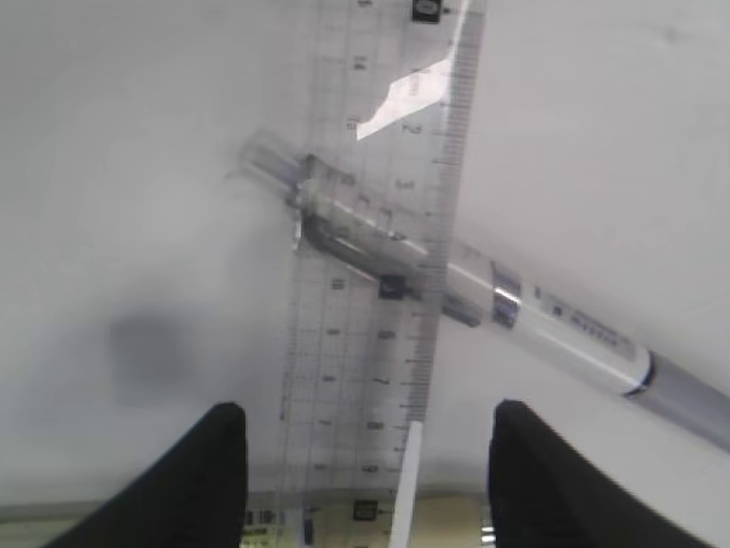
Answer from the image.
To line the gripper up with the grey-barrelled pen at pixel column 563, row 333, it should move four centimetres right and two centimetres up.
